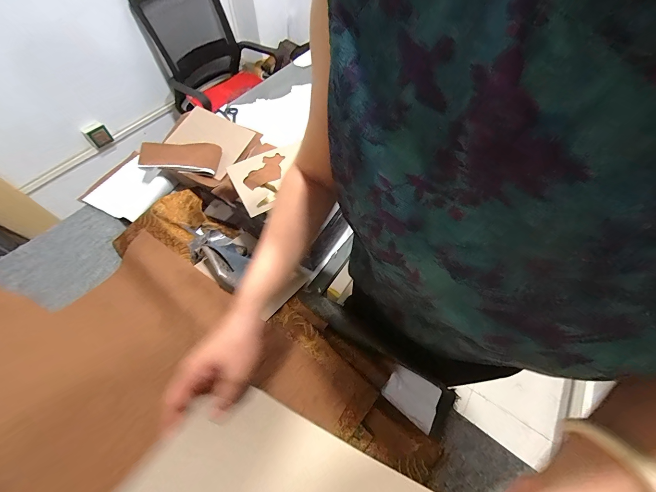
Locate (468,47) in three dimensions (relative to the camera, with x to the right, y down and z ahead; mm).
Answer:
(76, -108, 153)

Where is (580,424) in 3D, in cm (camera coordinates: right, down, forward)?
(26.0, 18.5, 29.3)

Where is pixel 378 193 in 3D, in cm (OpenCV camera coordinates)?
(4.2, -4.3, 23.4)

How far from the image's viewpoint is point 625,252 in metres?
0.141

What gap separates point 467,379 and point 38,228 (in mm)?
1606

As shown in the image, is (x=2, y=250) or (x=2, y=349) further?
(x=2, y=250)

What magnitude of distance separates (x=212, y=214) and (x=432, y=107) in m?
0.688

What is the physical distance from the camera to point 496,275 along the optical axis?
195 mm

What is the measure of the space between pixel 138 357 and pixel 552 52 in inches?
28.68

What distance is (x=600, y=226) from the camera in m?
0.141

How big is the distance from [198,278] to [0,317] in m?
0.391

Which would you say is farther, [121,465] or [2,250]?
[2,250]

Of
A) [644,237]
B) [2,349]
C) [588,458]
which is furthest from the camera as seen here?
[2,349]

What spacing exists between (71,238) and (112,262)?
6.00 inches

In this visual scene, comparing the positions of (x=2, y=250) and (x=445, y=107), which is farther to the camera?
(x=2, y=250)

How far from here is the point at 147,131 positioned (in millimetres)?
2001

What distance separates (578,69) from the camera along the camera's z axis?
126 millimetres

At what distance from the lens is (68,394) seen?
499 mm

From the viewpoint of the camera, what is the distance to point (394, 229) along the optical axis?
23.5cm

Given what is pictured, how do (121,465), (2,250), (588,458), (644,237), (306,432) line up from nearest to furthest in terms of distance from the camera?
(644,237) → (588,458) → (306,432) → (121,465) → (2,250)

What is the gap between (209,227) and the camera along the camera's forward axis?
71.5 cm

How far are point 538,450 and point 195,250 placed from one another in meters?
1.510

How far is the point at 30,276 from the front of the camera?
26.13 inches
